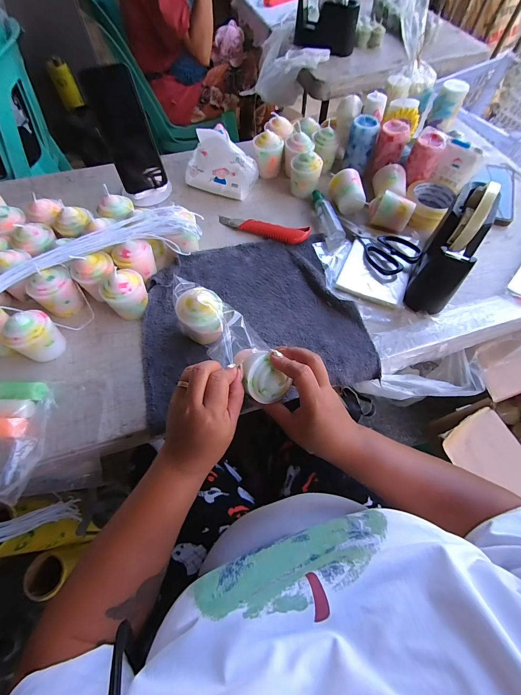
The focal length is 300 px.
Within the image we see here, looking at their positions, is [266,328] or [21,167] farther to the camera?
[21,167]

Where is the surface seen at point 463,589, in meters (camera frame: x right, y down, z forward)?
(0.127, 0.151, 0.186)

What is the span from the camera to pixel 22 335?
0.367 meters

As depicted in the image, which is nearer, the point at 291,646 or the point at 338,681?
the point at 338,681

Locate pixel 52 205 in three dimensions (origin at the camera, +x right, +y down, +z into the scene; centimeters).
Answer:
(-33.6, -22.9, 48.1)

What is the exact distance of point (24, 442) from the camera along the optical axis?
35.1 centimetres

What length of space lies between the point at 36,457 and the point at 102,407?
0.282ft

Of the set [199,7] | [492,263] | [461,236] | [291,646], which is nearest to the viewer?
[291,646]

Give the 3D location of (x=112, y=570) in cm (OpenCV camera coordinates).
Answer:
(-13.6, 20.4, 27.2)

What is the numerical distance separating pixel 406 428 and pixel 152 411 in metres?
1.010

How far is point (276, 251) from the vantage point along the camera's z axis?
51.5 centimetres

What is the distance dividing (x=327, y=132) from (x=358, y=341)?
42.8 cm

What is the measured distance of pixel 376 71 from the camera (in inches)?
33.15

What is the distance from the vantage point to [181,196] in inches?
23.11

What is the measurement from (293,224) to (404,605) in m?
0.533

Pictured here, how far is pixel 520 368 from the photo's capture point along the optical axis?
0.503 metres

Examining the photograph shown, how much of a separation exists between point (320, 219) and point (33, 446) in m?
0.546

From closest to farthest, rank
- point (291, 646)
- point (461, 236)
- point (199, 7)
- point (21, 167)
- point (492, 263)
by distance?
1. point (291, 646)
2. point (461, 236)
3. point (492, 263)
4. point (199, 7)
5. point (21, 167)

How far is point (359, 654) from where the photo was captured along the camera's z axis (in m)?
0.180

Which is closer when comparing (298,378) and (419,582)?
(419,582)

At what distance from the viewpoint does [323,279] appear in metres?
0.473

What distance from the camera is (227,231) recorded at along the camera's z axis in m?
0.544

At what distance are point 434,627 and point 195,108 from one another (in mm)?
1543
